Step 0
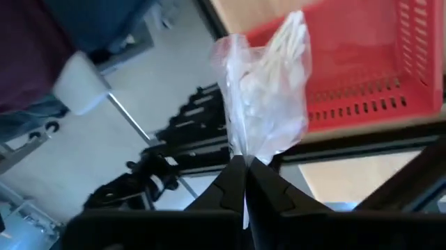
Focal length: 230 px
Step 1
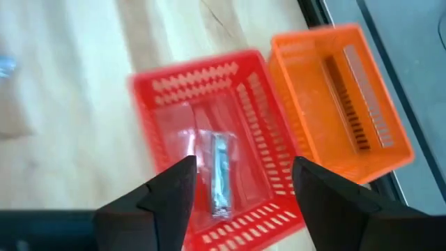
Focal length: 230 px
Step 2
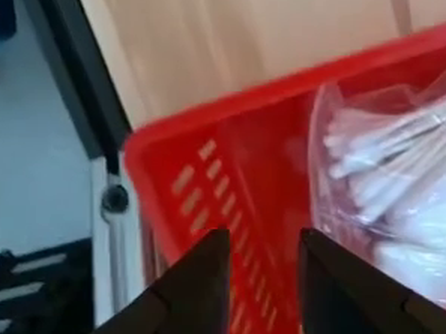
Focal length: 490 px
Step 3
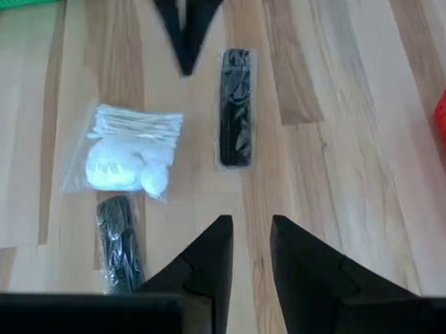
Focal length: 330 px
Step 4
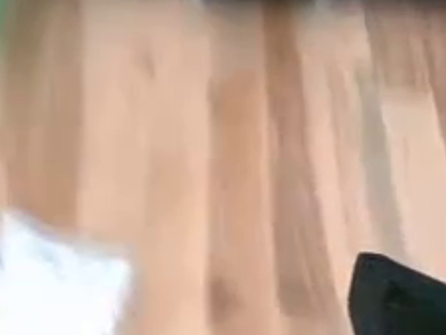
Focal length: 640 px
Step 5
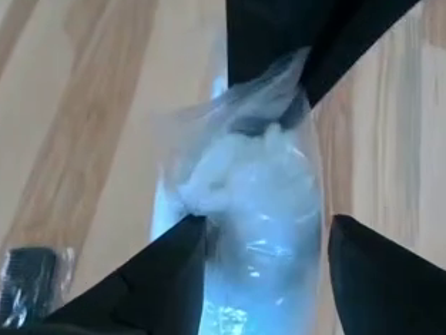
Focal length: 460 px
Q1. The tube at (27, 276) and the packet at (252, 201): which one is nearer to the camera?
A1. The packet

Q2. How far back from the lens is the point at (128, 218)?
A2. Approximately 0.294m

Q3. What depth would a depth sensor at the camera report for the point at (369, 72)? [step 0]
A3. Approximately 0.223m

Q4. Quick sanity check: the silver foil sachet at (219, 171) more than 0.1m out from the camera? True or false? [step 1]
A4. True

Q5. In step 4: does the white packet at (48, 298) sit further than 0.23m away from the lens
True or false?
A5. True

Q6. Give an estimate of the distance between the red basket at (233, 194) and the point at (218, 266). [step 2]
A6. Approximately 0.081m

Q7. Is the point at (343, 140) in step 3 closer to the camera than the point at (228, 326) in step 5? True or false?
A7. False

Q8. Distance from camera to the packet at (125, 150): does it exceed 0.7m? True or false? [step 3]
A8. False

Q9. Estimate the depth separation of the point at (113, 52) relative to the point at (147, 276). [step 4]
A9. Approximately 0.095m

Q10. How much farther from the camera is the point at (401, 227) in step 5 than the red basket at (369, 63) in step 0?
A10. 0.108m

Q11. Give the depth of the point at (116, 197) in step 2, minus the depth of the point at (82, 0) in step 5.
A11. -0.170m

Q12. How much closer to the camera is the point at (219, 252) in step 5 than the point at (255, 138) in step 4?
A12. 0.363m

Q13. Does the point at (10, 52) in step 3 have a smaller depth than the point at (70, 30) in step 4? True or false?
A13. True

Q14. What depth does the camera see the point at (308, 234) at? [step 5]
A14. Approximately 0.118m

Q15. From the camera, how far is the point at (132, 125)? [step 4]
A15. Approximately 0.464m

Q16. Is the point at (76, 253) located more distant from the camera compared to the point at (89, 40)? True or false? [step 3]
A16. False

